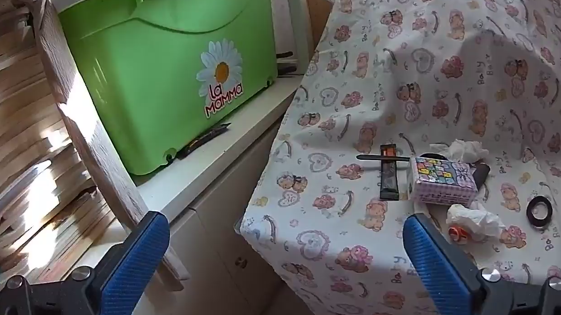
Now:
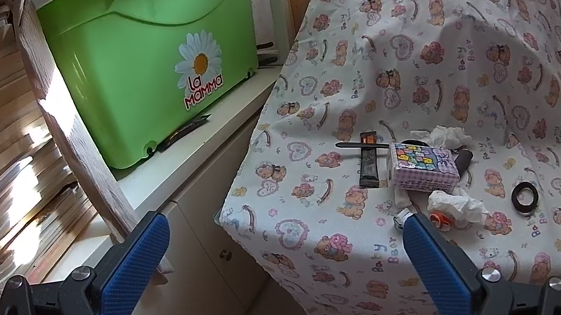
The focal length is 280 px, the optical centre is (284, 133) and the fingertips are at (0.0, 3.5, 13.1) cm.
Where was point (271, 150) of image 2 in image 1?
[292, 161]
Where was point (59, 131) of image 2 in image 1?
[79, 136]
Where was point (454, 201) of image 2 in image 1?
[472, 215]
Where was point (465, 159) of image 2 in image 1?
[482, 173]
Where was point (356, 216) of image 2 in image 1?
[376, 228]
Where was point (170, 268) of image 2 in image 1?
[187, 274]
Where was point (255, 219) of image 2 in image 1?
[276, 229]
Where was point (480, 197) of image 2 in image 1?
[496, 211]
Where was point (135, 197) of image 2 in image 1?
[155, 204]
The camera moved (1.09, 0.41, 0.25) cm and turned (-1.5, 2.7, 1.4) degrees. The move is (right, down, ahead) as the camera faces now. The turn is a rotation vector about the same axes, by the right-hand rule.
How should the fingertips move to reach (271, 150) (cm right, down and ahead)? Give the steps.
In image 1: (292, 161)
Lens distortion: small
With the camera's turn undone = (292, 161) rotated by (1.5, -2.7, -1.4) degrees = (279, 154)
Parallax in x = 279 - 271 = 8 px, too small to triangulate
Estimated depth ~ 36.4 cm
Right of the camera = (x - centre x) * depth / focal length = (271 - 284) * 36.4 / 280 = -1.7 cm
Down from the camera = (y - centre y) * depth / focal length = (150 - 133) * 36.4 / 280 = 2.2 cm
From the fingertips = (right, down, depth) - fingertips = (-1.7, 2.2, 36.4) - (0.0, 3.5, 13.1) = (-1.7, -1.3, 23.3) cm
Between the fingers? no
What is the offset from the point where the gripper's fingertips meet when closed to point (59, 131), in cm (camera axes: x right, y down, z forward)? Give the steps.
In image 1: (79, 136)
Lens distortion: too large to triangulate
Estimated depth ~ 21.4 cm
Right of the camera ~ -22.6 cm
Down from the camera ~ -0.2 cm
From the fingertips = (right, down, depth) - fingertips = (-22.6, -0.2, 21.4) - (0.0, 3.5, 13.1) = (-22.6, -3.7, 8.3) cm
Between the fingers? no
